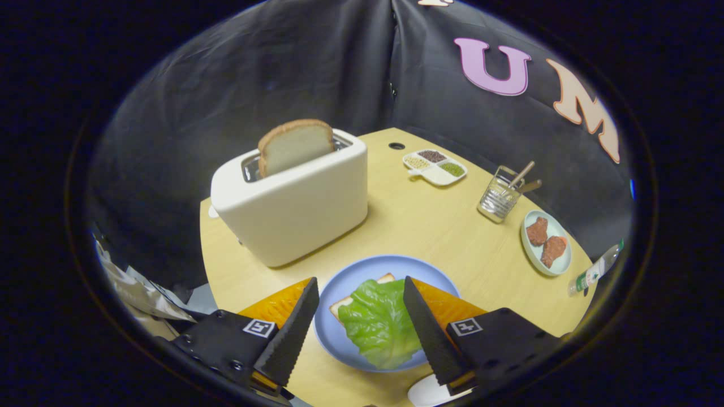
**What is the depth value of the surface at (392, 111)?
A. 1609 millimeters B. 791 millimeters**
B

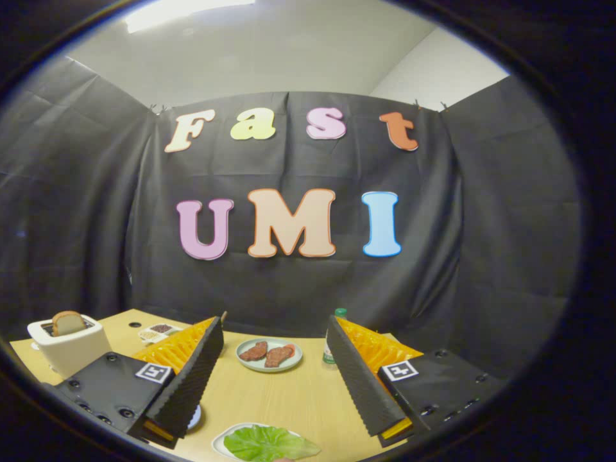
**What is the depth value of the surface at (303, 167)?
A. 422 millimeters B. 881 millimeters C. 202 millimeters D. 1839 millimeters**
B

